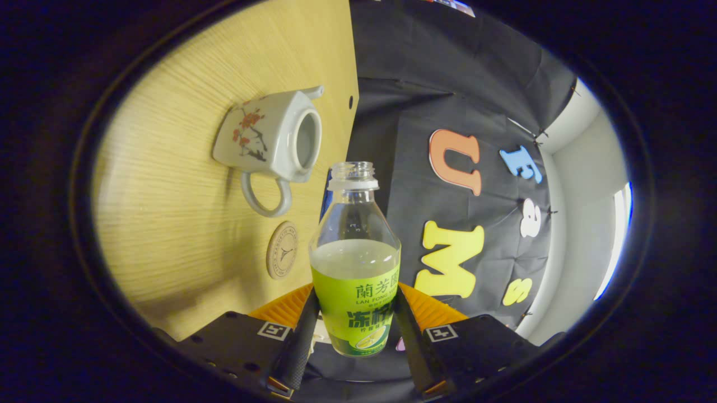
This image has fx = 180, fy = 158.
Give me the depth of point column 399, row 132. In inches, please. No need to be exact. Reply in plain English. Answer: Relative to the camera, point column 399, row 132 sits at a depth of 29 in.
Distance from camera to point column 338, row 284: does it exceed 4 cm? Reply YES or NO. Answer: YES
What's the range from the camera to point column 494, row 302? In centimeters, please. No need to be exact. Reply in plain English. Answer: The depth of point column 494, row 302 is 62 cm.
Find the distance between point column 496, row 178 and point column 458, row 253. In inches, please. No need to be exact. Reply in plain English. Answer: Taking depth into account, point column 496, row 178 and point column 458, row 253 are 20 in apart.
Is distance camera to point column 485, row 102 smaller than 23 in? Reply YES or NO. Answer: NO
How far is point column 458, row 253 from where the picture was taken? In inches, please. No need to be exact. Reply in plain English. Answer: Point column 458, row 253 appears at a camera distance of 26 in.
